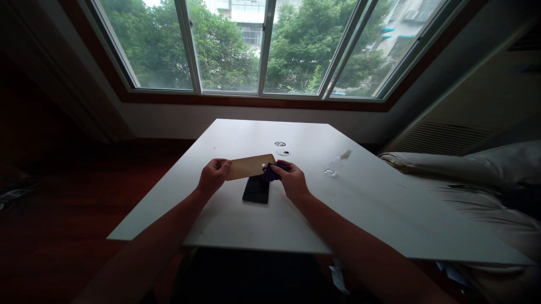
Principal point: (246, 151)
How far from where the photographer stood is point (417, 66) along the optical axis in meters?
1.389

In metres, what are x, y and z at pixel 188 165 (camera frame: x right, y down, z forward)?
(-0.236, 0.075, 0.535)

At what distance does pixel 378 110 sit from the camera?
1.933 meters

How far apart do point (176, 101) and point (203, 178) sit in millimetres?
2031

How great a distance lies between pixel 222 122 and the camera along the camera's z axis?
102.7cm

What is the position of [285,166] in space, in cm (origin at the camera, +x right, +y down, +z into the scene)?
(11.6, 6.2, 40.0)

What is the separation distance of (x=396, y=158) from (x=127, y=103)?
3.019 m

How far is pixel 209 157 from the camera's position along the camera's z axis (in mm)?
584

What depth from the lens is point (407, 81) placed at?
147.9 cm

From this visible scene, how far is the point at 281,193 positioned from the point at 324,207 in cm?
12.4

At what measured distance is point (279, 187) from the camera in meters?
0.429

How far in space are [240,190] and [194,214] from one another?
0.504ft

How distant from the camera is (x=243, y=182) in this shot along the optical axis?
0.442 m

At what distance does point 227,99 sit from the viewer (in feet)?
6.084

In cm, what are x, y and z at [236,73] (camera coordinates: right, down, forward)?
(-50.6, -477.4, 612.1)

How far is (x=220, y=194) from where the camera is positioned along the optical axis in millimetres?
407
